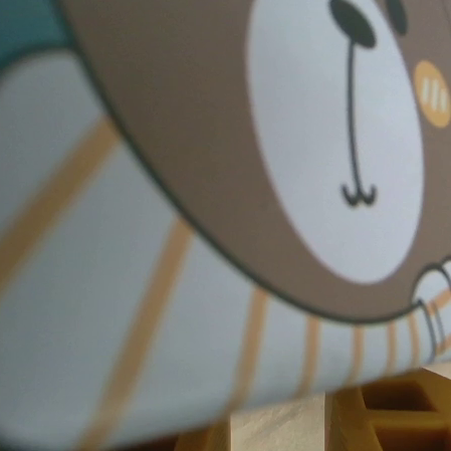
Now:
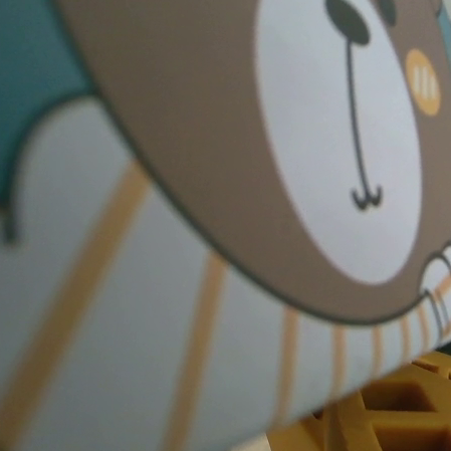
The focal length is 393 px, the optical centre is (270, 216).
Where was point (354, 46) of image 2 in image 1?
moved
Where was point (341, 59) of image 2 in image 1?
moved
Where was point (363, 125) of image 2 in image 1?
moved
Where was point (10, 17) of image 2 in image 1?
out of view
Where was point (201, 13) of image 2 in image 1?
out of view
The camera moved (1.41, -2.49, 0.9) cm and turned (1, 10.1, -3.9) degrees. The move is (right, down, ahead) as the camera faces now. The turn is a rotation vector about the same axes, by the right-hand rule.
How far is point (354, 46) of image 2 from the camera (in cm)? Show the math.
Same point in image 1: it moved, so can't triangulate
Estimated depth ≈ 5.3 cm
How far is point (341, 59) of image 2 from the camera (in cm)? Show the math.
Same point in image 1: it moved, so can't triangulate
Estimated depth ≈ 5.2 cm
